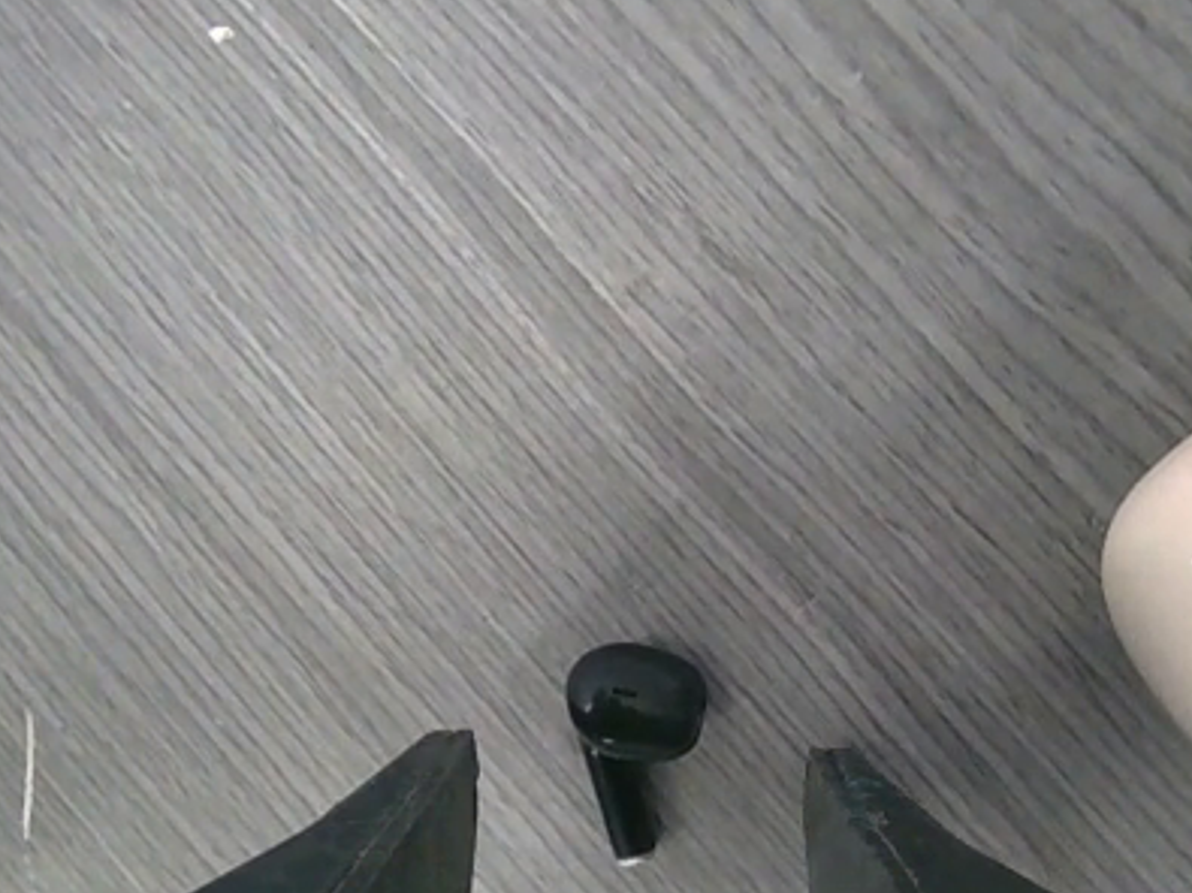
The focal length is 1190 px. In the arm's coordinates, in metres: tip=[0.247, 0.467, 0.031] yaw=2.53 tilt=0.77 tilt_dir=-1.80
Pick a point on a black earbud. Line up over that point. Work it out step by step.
Black earbud: pixel (635, 695)
Spot straight below the gripper: (638, 765)
Gap right in the image ≈ 0.000 m
Gap up in the image ≈ 0.009 m
Image right, in the arm's axes = (cos(yaw), sin(yaw)) = (cos(2.53), sin(2.53)) = (-0.819, 0.574)
Image up, in the arm's axes = (-sin(yaw), cos(yaw)) = (-0.574, -0.819)
Move = gap right × image right + gap up × image up = 0.000 × (-0.819, 0.574) + 0.009 × (-0.574, -0.819) = (-0.005, -0.007) m
Goal = tip + move = (0.247, 0.467) + (-0.005, -0.007) = (0.242, 0.460) m
Distance to move = √((-0.005)² + (-0.007)²) = 0.009 m
Lined up to begin with (within 0.02 m)? 0.009 < 0.02, so yes
